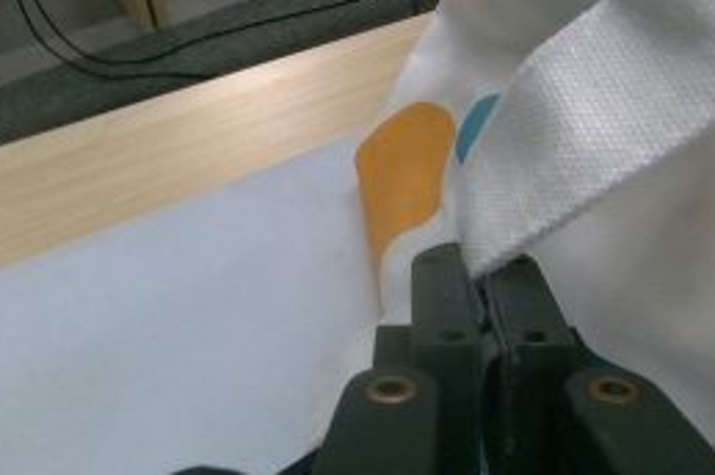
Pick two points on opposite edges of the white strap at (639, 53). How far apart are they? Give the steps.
Real size ~ 2.4 cm
Edges: (605, 1), (695, 137)
Size in pixels = sqrt((695 - 605)**2 + (137 - 1)**2) = 163 px
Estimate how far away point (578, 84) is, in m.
0.090
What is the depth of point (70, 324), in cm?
24.5
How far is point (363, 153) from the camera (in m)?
0.275
